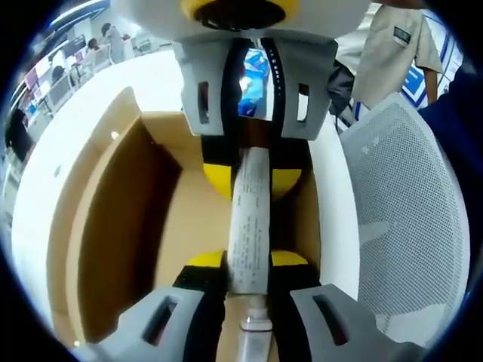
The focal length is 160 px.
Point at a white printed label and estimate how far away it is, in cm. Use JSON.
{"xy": [249, 246], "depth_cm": 10.2}
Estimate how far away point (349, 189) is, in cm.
20.1
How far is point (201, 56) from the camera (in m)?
0.062
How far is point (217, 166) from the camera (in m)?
0.109
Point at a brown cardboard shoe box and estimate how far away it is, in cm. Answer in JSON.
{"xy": [148, 213], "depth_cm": 14.3}
